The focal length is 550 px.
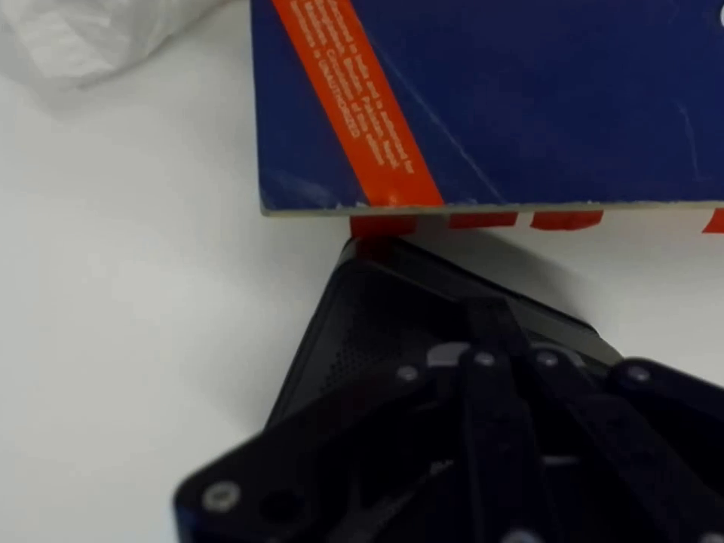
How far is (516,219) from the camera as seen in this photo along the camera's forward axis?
22.1 centimetres

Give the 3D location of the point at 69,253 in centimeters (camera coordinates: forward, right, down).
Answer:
(26.2, -13.5, -0.8)

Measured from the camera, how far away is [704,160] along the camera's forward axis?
0.191 metres

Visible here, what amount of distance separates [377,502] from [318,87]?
5.47 inches

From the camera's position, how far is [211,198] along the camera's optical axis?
25.3cm

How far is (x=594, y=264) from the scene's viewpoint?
0.811 feet

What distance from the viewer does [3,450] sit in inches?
11.11

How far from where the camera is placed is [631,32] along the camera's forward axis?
0.187m

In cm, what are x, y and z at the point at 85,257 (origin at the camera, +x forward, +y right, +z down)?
(26.1, -12.8, -0.6)

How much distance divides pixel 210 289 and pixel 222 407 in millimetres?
59

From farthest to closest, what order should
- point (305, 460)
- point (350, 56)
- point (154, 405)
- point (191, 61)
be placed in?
1. point (154, 405)
2. point (191, 61)
3. point (350, 56)
4. point (305, 460)

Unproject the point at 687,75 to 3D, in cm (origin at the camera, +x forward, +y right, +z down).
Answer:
(18.8, 11.3, -6.8)

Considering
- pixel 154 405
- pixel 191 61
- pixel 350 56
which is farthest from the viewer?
pixel 154 405

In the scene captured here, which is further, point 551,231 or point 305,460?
point 551,231

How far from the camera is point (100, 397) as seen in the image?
0.899ft

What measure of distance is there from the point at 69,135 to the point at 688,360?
0.300m

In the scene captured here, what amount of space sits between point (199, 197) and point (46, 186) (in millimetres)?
70

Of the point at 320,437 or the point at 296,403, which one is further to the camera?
the point at 296,403

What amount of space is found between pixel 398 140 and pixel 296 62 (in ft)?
0.146

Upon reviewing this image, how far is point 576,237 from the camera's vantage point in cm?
24.5

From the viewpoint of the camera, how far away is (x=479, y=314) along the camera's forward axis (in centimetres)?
15.2

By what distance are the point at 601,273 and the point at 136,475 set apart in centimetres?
24.6

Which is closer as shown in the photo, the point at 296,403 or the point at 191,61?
the point at 296,403
